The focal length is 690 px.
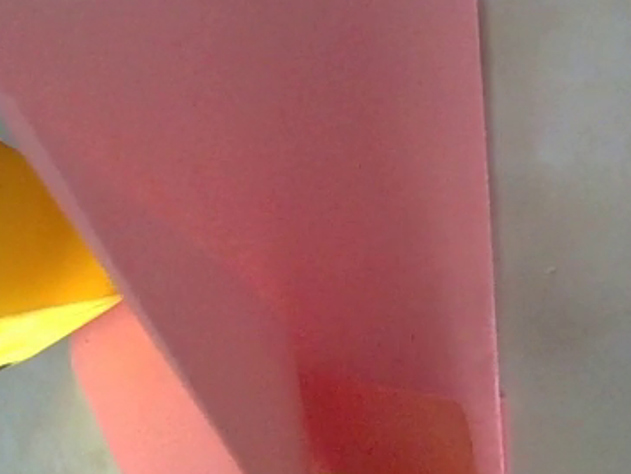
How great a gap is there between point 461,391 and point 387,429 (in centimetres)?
1.3

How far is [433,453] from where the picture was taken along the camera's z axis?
90mm

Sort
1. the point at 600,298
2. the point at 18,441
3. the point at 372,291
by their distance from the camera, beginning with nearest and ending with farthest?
the point at 600,298 → the point at 372,291 → the point at 18,441

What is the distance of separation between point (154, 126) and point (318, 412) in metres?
0.067

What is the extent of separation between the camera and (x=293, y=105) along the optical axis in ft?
0.362

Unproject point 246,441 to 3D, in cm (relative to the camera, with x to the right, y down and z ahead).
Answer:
(-0.9, 2.5, 8.5)

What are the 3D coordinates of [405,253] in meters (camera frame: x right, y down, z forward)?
(0.012, 0.002, 0.095)

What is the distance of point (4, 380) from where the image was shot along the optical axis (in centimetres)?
17.0

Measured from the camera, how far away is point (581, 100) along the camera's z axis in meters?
0.081

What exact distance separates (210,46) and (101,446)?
83 mm

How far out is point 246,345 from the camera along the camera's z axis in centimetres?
10.1

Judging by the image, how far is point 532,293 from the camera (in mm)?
83

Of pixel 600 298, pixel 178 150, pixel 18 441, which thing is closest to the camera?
pixel 600 298

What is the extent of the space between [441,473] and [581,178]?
41 millimetres

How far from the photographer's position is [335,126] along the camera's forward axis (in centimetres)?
10.5

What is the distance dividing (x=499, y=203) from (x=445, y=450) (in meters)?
0.033

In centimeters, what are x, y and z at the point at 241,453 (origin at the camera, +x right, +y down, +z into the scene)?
(-0.9, 2.6, 8.2)

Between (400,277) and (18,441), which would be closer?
(400,277)

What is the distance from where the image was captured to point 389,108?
9.9 cm

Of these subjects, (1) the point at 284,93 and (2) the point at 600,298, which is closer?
(2) the point at 600,298

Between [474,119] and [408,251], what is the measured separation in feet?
0.065

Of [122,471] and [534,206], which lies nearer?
[534,206]

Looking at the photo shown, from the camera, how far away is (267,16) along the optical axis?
116mm
